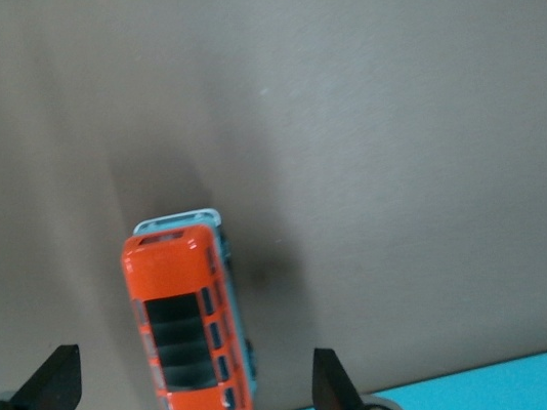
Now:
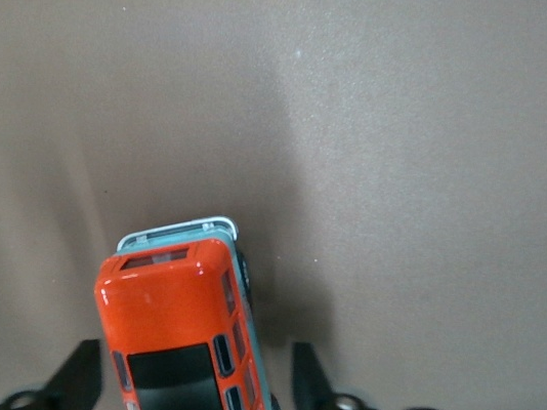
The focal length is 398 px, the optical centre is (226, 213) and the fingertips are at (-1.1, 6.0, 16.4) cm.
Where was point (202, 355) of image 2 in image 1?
[192, 301]
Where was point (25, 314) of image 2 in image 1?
[66, 279]
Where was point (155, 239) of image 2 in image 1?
[161, 225]
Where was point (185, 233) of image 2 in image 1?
[183, 220]
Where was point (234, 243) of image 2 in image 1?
[217, 227]
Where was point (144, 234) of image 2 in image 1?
[154, 221]
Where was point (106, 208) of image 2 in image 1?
[125, 202]
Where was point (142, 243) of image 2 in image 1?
[152, 227]
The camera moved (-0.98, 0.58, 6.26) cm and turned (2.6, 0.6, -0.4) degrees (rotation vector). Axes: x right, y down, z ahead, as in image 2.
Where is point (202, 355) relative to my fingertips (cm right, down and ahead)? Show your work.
Same point in image 1: (192, 301)
Lens distortion: small
With the camera's turn undone = (192, 301) rotated by (-2.6, -0.6, 0.4) degrees = (187, 320)
Shift in y = 320 - 355 = -35 px
Pixels from centre = 320 - 213 = 107 px
Depth = (focal length * move down - pixels from centre * move ahead) / shift = (398 * 0.58 - 107 * 6.26) / (-35) = (230.84 - 669.82) / (-35) = -438.98 / (-35) = 12.5 cm
Right of the camera = (x - centre x) * depth / focal length = (202 - 226) * 12.5 / 398 = -0.8 cm
Down from the camera = (y - centre y) * depth / focal length = (355 - 213) * 12.5 / 398 = 4.5 cm
Offset = (right, down, depth) - fingertips = (-0.8, 4.5, 12.5) - (-1.1, 6.0, 16.4) = (0.3, -1.5, -3.9) cm
Would closing now pinch that exact spot? no
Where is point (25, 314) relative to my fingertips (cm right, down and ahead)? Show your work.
Same point in image 1: (66, 279)
Lens distortion: small
With the camera's turn undone = (66, 279) rotated by (-2.6, -0.6, 0.4) degrees = (59, 297)
Shift in x = 59 - 25 = 34 px
Pixels from centre = 59 - 226 = -167 px
Depth = (focal length * move right - pixels from centre * move ahead) / shift = (398 * (-0.98) - (-167) * 6.26) / 34 = (-390.04 - (-1045.42)) / 34 = 655.38 / 34 = 19.3 cm
Right of the camera = (x - centre x) * depth / focal length = (25 - 226) * 19.3 / 398 = -9.7 cm
Down from the camera = (y - centre y) * depth / focal length = (314 - 213) * 19.3 / 398 = 4.9 cm
Offset = (right, down, depth) - fingertips = (-9.7, 4.9, 19.3) - (-1.1, 6.0, 16.4) = (-8.6, -1.1, 2.9) cm
Would closing now pinch that exact spot? no
